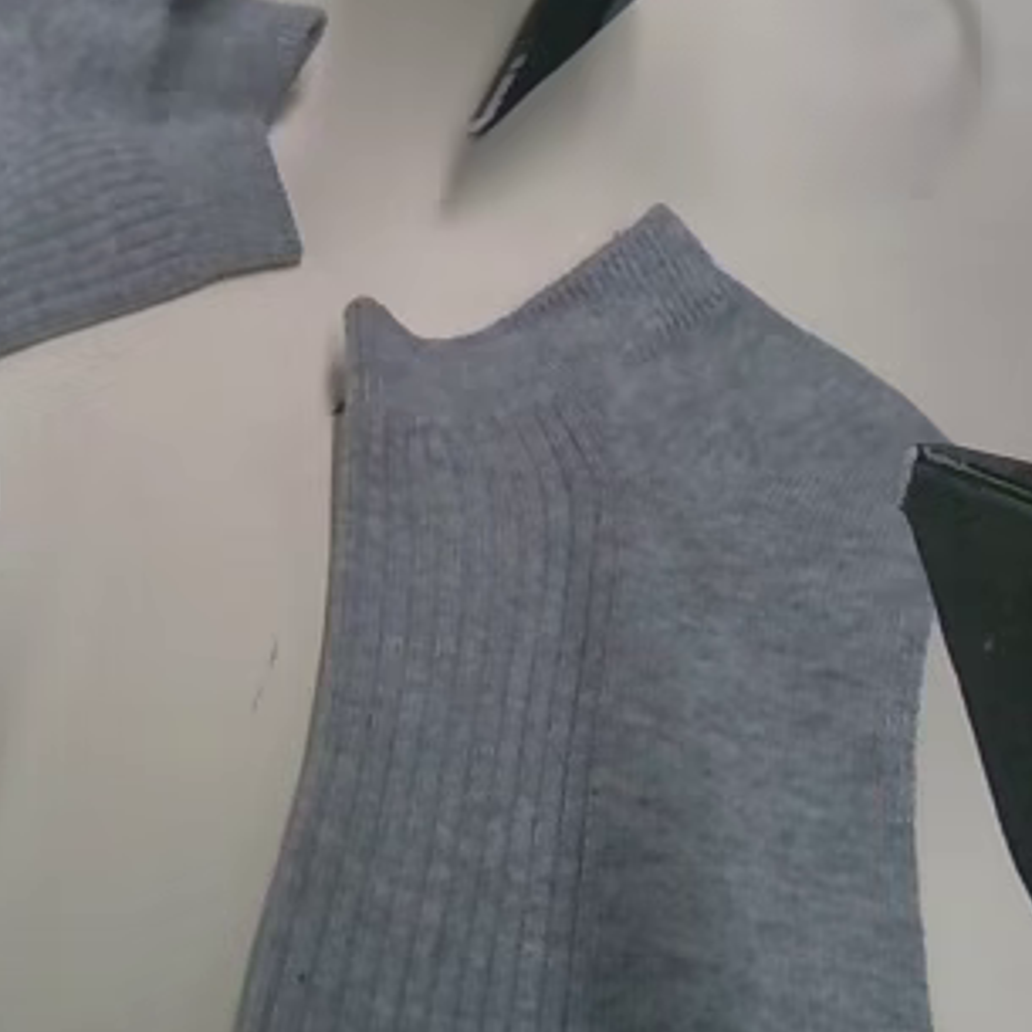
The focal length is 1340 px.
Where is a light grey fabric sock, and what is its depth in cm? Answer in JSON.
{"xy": [590, 918], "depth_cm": 15.6}
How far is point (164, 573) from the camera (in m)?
0.196
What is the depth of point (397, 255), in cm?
24.1
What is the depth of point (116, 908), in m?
0.163
